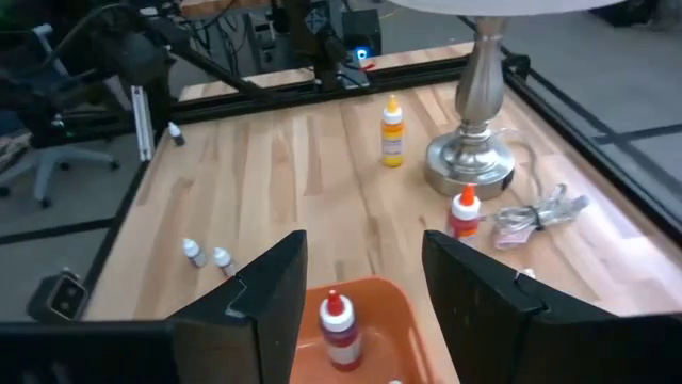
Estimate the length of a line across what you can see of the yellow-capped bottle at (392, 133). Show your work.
True size ≈ 11.1 cm
Endpoints: (392, 95), (392, 165)
Size in pixels = 165 - 95 = 70 px
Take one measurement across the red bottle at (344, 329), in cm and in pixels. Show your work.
True size ≈ 2.9 cm
Endpoints: (323, 335), (356, 326)
Size in pixels = √((356 - 323)² + (335 - 326)²) = 34 px
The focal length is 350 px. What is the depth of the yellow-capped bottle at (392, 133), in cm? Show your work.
Distance = focal length · true size / size in pixels = 350 · 11.1 / 70 = 55.5 cm
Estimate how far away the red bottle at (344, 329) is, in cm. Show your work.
Distance = focal length · true size / size in pixels = 350 · 2.9 / 34 = 29.9 cm
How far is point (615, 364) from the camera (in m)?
0.044
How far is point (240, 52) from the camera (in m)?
2.339
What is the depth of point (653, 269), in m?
0.390
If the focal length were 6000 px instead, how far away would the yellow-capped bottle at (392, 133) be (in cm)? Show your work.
Distance = focal length · true size / size in pixels = 6000 · 11.1 / 70 = 951.4 cm
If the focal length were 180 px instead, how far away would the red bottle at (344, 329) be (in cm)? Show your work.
Distance = focal length · true size / size in pixels = 180 · 2.9 / 34 = 15.4 cm
